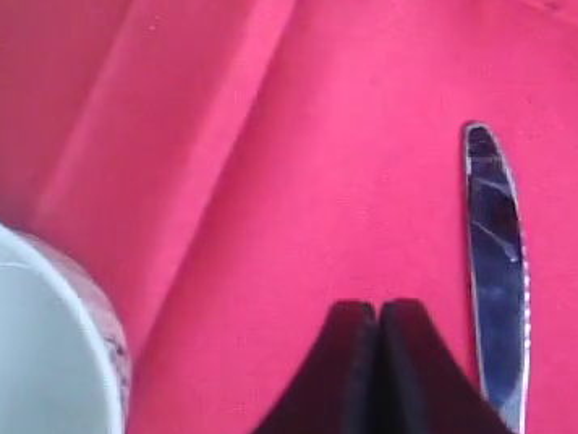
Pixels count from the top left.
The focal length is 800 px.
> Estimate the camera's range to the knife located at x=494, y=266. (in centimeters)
25.0
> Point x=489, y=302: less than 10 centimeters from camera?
no
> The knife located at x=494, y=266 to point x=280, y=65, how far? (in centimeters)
9.5
